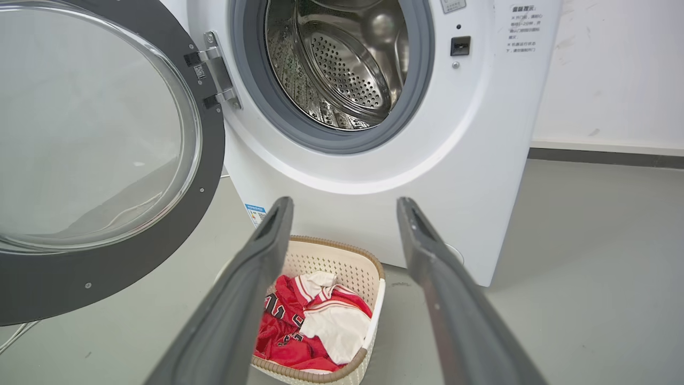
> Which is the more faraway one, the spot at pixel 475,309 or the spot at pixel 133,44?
the spot at pixel 133,44
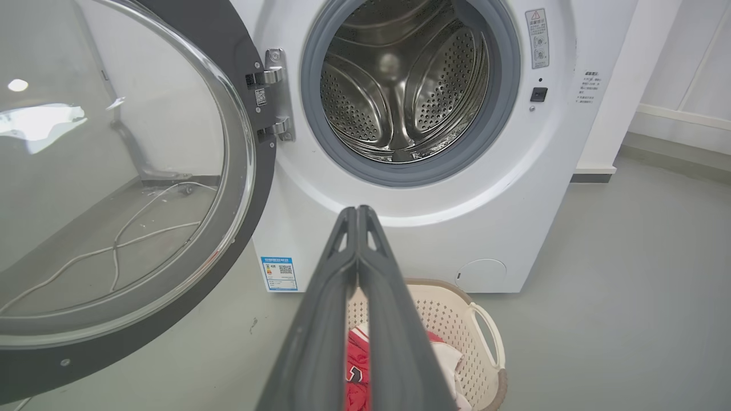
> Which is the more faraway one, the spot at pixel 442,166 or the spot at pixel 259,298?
the spot at pixel 259,298
